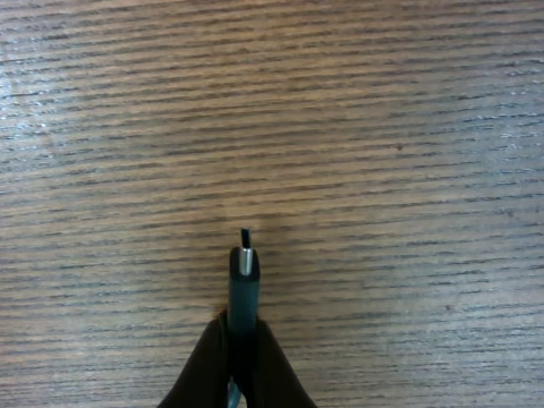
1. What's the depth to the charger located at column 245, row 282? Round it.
approximately 8 centimeters
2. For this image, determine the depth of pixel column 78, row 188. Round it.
approximately 8 centimeters
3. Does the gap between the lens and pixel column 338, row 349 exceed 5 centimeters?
yes
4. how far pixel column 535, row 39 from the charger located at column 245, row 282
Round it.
approximately 8 centimeters
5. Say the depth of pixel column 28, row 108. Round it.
approximately 8 centimeters
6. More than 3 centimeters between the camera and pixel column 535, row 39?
yes
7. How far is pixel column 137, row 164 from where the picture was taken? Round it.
approximately 8 centimeters
